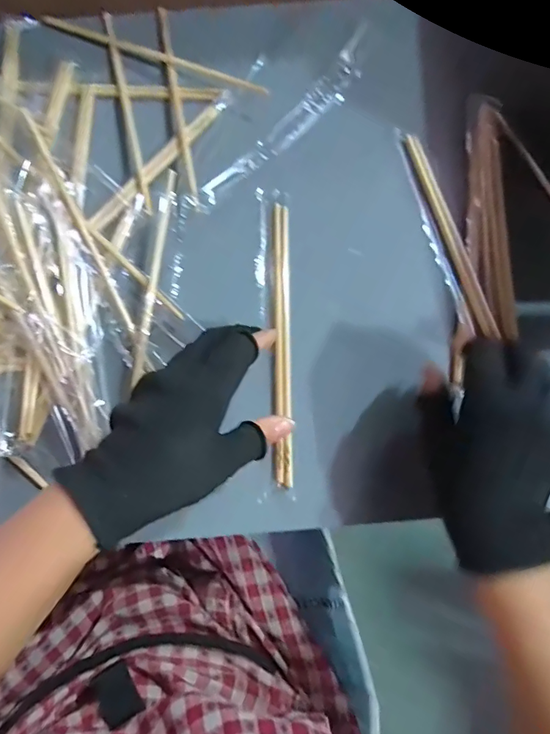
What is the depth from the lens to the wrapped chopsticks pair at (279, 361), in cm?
38.4
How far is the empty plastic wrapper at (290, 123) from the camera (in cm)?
42.5
